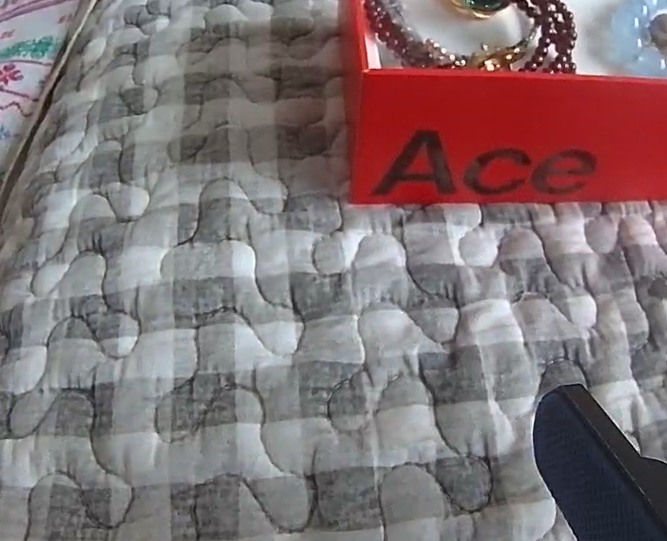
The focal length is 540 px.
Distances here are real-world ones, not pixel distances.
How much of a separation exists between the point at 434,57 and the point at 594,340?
99mm

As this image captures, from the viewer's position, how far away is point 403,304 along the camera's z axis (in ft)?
0.62

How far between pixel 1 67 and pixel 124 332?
0.19 meters

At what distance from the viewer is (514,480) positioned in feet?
0.53

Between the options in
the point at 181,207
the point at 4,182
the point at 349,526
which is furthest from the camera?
the point at 4,182

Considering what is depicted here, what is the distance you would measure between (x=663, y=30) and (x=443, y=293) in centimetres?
12.7

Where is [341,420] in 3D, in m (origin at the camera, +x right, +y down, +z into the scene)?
(0.003, 0.040, 0.168)

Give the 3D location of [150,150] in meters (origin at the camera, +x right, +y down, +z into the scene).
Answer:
(-0.065, -0.042, 0.218)

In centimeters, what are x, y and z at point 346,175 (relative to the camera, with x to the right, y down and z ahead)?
(0.5, -3.2, 21.4)

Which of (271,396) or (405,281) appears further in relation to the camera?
(405,281)

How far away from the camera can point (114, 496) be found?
15.4 cm

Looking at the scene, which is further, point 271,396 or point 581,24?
point 581,24

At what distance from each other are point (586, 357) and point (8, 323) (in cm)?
18.1

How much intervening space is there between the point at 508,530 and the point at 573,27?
154 millimetres

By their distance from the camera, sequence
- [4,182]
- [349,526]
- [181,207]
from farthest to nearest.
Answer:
[4,182] → [181,207] → [349,526]

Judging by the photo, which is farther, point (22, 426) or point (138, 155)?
point (138, 155)

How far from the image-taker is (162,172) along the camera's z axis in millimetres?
212

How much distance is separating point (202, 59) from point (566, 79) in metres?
0.15

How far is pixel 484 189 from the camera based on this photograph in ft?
0.67

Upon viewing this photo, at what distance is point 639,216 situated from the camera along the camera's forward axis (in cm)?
21.0

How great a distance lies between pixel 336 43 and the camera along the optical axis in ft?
0.82

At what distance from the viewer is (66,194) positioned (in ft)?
0.69

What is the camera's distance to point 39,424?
16.6 cm
